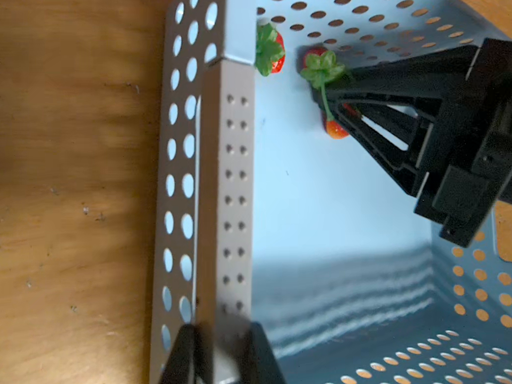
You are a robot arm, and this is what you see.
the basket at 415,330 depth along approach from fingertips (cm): 10.2
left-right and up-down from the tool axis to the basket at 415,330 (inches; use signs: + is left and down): (-6.2, 5.5)
